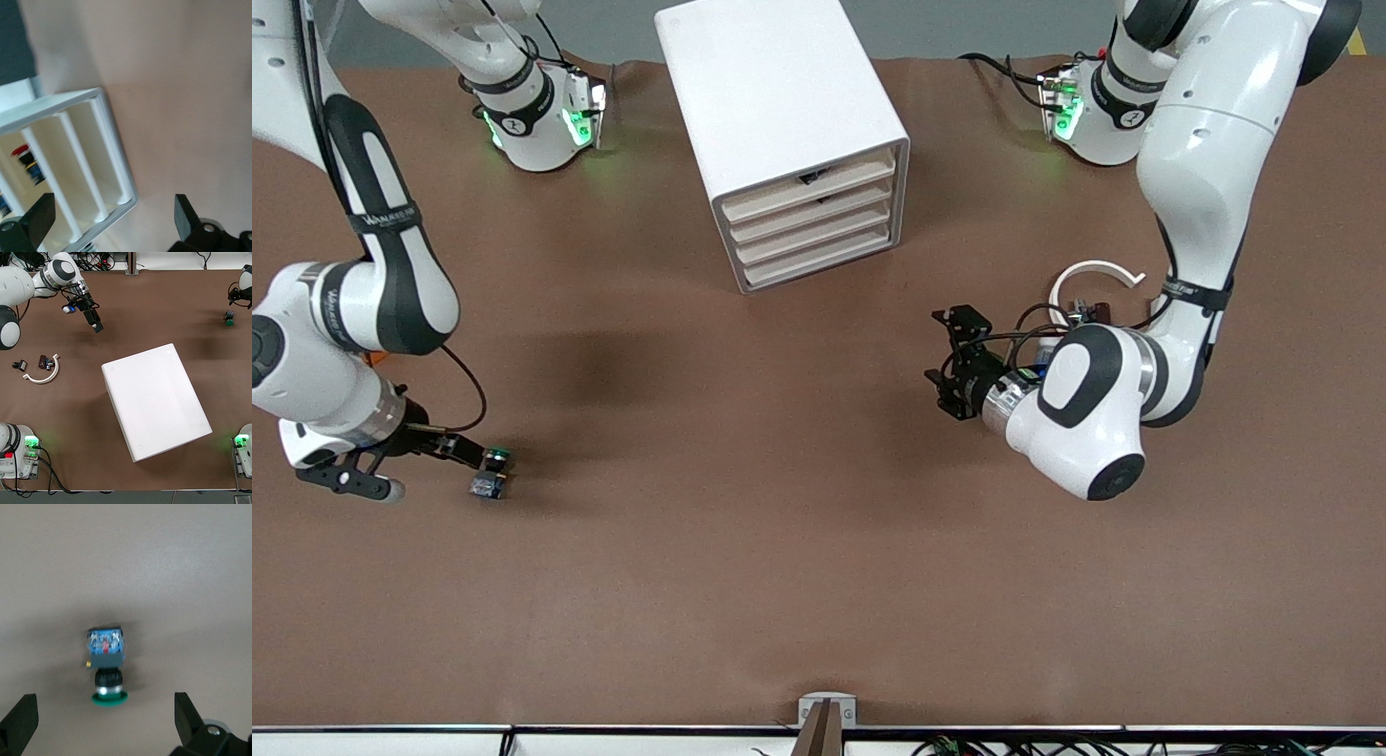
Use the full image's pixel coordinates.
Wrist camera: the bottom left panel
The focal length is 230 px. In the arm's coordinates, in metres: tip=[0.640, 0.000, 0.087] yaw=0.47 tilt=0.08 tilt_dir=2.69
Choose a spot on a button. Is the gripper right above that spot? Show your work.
Button: pixel (106, 666)
Spot straight below the gripper: (113, 668)
Offset right in the image ≈ -0.007 m
Offset up in the image ≈ 0.002 m
Image right, in the arm's axes = (cos(yaw), sin(yaw)) = (cos(0.47), sin(0.47)) = (0.892, 0.453)
Image up, in the arm's axes = (-sin(yaw), cos(yaw)) = (-0.453, 0.892)
Move = offset right * image right + offset up * image up = -0.007 * (0.892, 0.453) + 0.002 * (-0.453, 0.892) = (-0.007, -0.001) m
Goal = tip + move = (0.640, 0.000) + (-0.007, -0.001) = (0.633, -0.001) m
Length of the move = sqrt((-0.007)^2 + (-0.001)^2) = 0.007 m
Lined up (within 0.02 m)? 0.007 < 0.02, so yes
